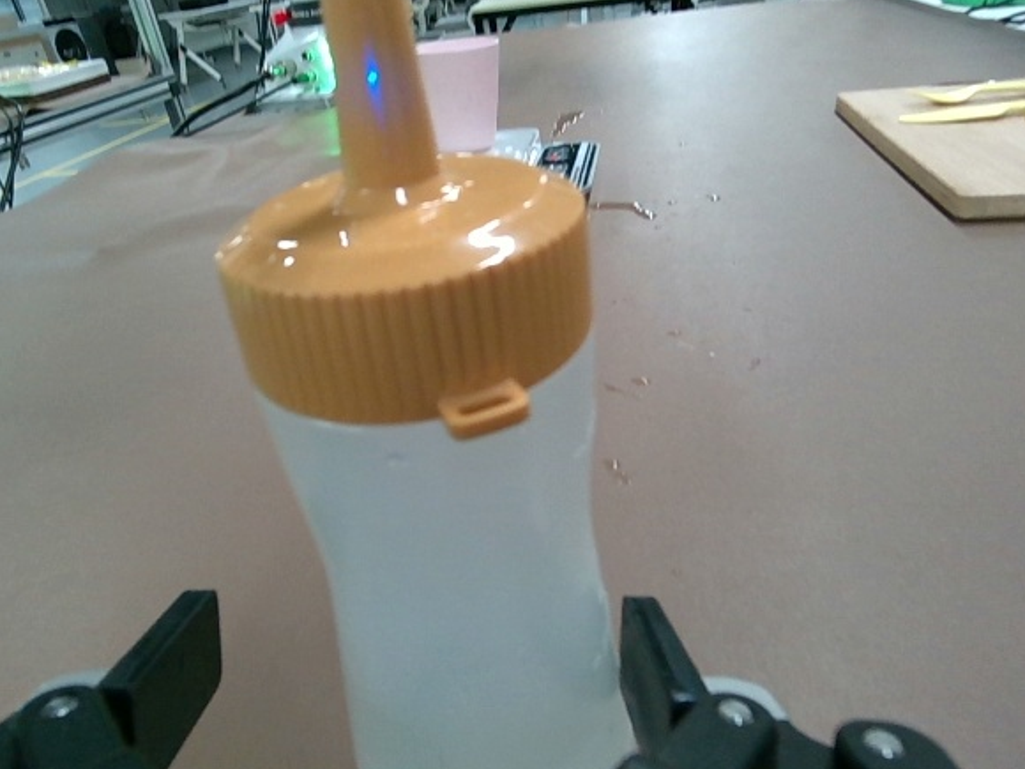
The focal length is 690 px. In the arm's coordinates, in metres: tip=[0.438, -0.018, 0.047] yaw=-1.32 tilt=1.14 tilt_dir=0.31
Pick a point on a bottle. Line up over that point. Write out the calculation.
Bottle: pixel (409, 303)
Spot straight below the gripper: (458, 735)
Gap right in the picture ≈ 0.019 m (as if seen from straight overhead; perspective puts the point's pixel left of the landing spot)
Gap up in the picture ≈ -0.044 m (as if seen from straight overhead; perspective puts the point's pixel above the landing spot)
Picture right, in the arm's axes = (cos(yaw), sin(yaw)) = (cos(-1.32), sin(-1.32)) = (0.248, -0.969)
Picture up, in the arm's axes = (-sin(yaw), cos(yaw)) = (0.969, 0.248)
Move = gap right × picture right + gap up × picture up = 0.019 × (0.248, -0.969) + (-0.044) × (0.969, 0.248) = (-0.038, -0.029) m
New position = tip + move = (0.438, -0.018) + (-0.038, -0.029) = (0.400, -0.047) m
Length of the move = √((-0.038)² + (-0.029)²) = 0.048 m
Lined up to begin with (within 0.02 m)? 0.048 ≥ 0.02, so no
